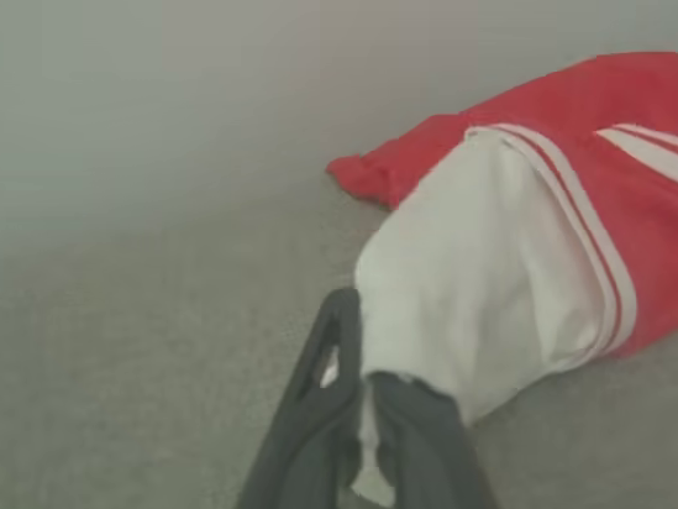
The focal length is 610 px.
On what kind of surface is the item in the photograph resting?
It is resting on a plain, greyish surface.
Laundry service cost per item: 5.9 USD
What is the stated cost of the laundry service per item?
The stated cost is 5.9 USD per item.
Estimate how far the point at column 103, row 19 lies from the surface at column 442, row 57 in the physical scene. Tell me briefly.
roughly 23.7cm
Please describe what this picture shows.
A dark two-fingered gripper is at a piece of red and white fabric with striped trim, which lies on a plain greyish surface.
